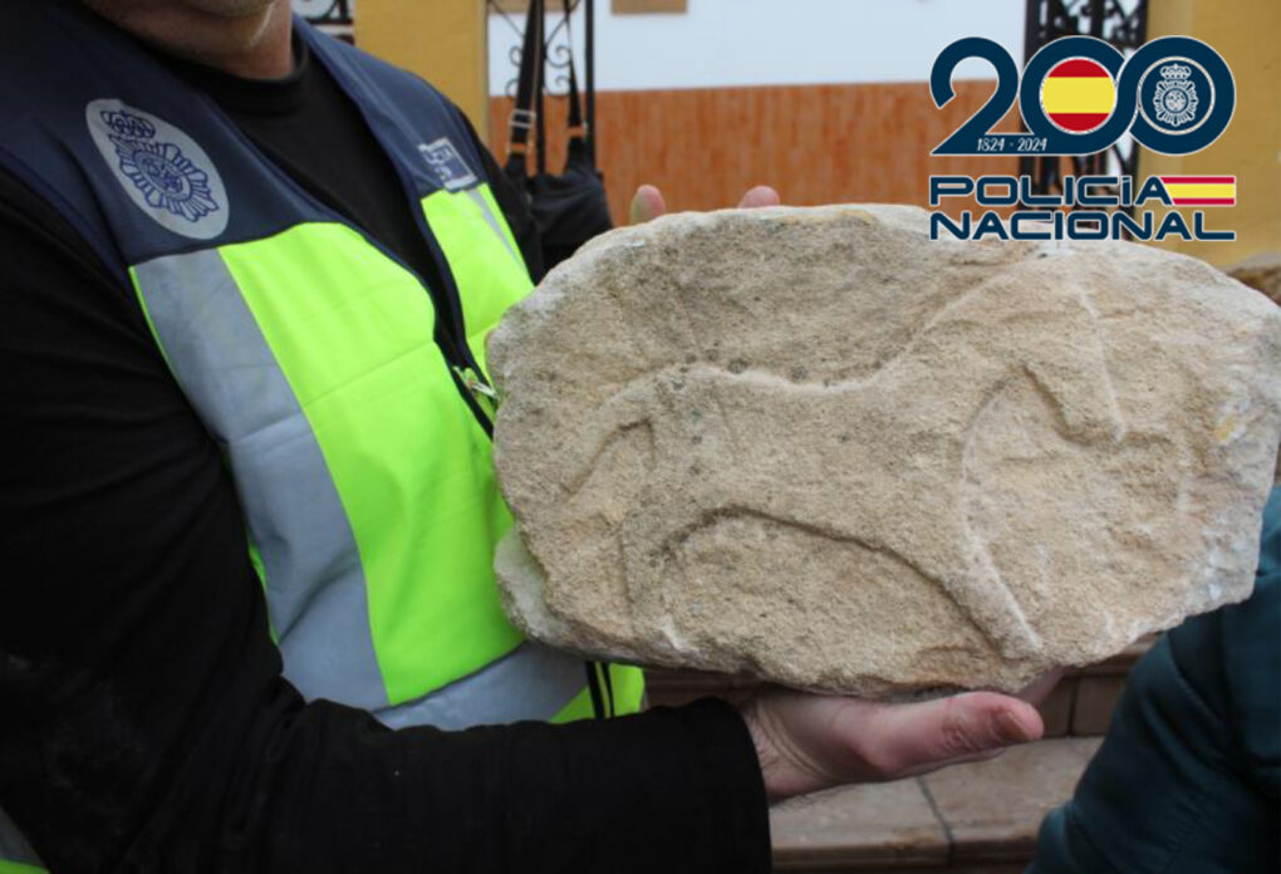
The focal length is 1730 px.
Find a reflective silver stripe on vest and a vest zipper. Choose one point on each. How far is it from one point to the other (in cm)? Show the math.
Reflective silver stripe on vest: at (270, 477), depth ≈ 91.9 cm
Vest zipper: at (448, 294), depth ≈ 106.4 cm
Gap across the image ≈ 13.4 cm
Depth gap = 106.4 - 91.9 = 14.5 cm
Distance = √(gap across the image² + depth gap²) = √(13.4² + 14.5²) = 19.7 cm
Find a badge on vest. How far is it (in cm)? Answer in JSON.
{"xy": [161, 170], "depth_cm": 91.3}
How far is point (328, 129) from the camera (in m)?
1.061
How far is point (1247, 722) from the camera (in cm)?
114.6
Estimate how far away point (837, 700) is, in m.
1.009
